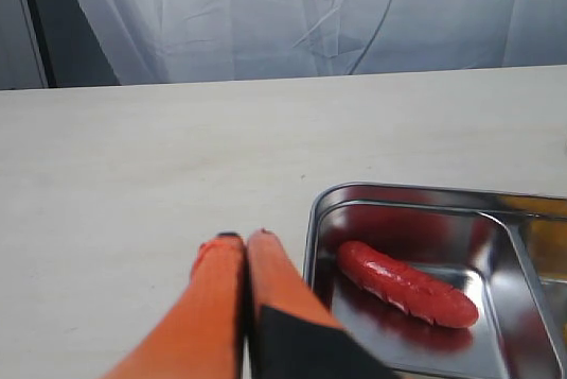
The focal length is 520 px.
How deep is the sausage seen at [418, 294] relative to the fingertips, in the gripper's pointing direction?
I'd say 180 mm.
Give the horizontal offset in the image from the fingertips to the sausage seen at [418, 294].
I'd say 114 mm right.
Where is the sausage seen at [418, 294] vertically relative to where my hand is pointing, in the wrist camera image?
Go 144 mm down.
